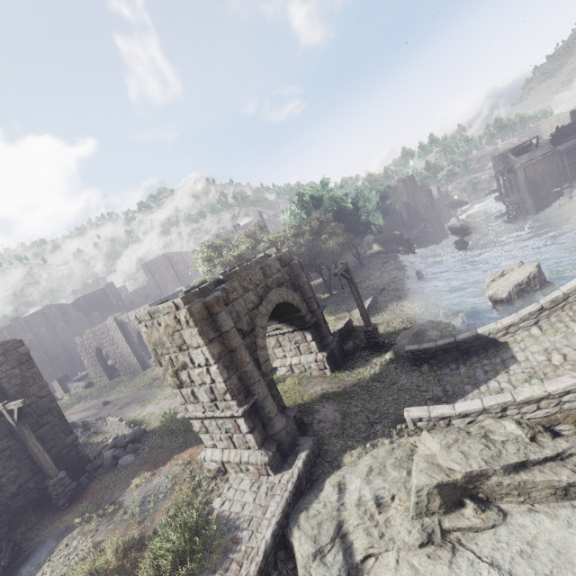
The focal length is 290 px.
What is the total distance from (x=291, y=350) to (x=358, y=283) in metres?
17.8

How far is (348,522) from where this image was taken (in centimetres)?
709

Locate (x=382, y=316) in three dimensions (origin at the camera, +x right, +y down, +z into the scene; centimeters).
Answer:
(642, 192, 1947)

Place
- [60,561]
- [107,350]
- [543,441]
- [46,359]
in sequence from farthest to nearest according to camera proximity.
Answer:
[46,359] > [107,350] > [60,561] > [543,441]

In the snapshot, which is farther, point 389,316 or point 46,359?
point 46,359

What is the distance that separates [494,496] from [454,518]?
1103 mm

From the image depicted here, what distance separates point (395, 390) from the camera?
429 inches

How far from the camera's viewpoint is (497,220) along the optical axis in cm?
4781

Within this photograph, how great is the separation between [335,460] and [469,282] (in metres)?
20.9

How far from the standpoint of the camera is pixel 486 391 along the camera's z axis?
8914 mm

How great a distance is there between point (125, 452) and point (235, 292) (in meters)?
10.3

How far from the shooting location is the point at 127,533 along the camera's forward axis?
861cm

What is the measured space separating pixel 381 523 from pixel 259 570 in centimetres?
296

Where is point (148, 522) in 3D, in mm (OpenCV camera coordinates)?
(-4210, 7098, 8719)

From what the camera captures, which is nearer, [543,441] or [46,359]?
[543,441]

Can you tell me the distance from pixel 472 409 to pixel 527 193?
63287 mm

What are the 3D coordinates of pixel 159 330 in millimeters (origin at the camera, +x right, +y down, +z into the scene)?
(-3959, 1320, 8891)

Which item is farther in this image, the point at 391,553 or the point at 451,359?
the point at 451,359

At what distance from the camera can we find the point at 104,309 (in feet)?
196

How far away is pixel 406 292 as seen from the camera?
24.0 meters

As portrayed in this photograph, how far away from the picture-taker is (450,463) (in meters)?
6.80

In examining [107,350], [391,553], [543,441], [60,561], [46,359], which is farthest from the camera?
[46,359]

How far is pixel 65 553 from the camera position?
8844 millimetres
